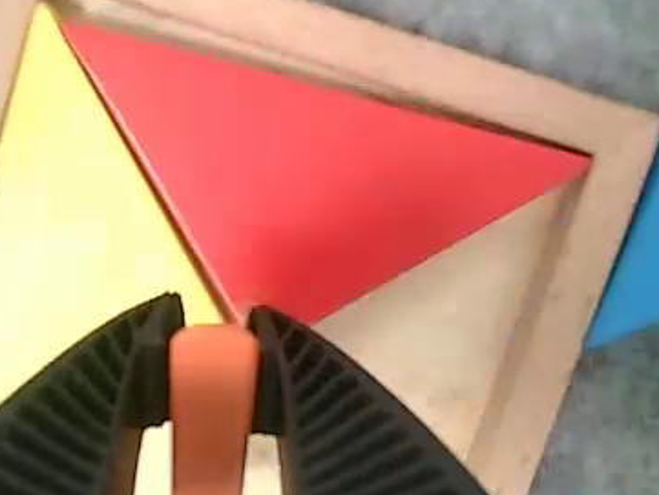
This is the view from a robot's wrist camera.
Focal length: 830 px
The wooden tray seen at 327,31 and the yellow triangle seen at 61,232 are 61 mm apart.
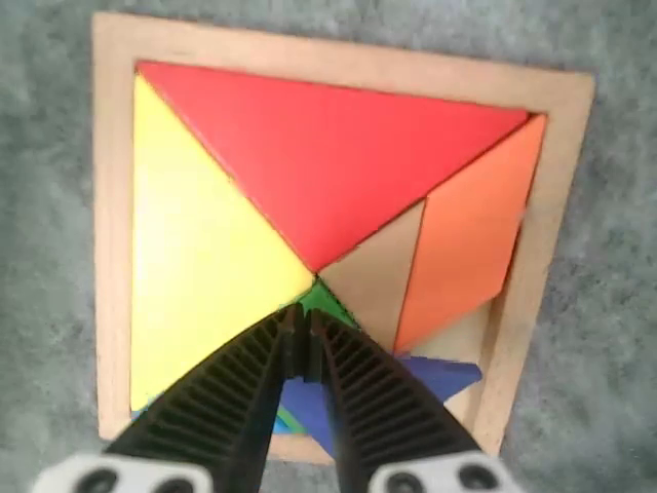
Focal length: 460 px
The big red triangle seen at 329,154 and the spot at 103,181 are 60 mm apart.
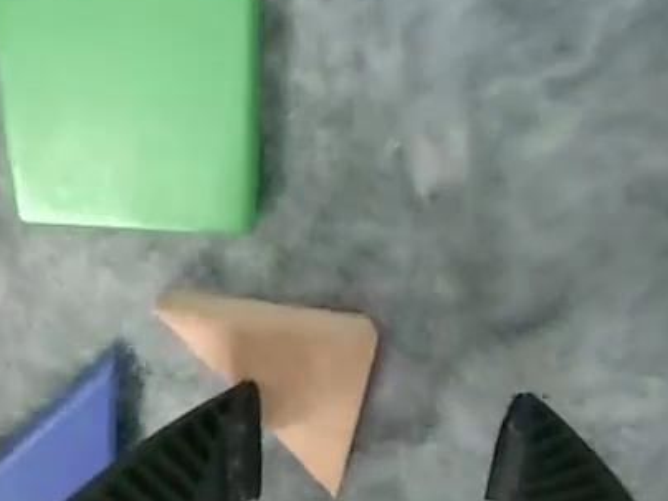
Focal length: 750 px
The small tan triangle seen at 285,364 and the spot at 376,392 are 17 mm apart.
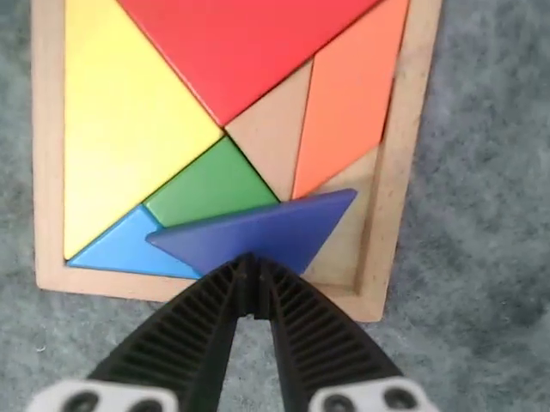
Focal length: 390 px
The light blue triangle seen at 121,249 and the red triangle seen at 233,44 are 77 mm apart.
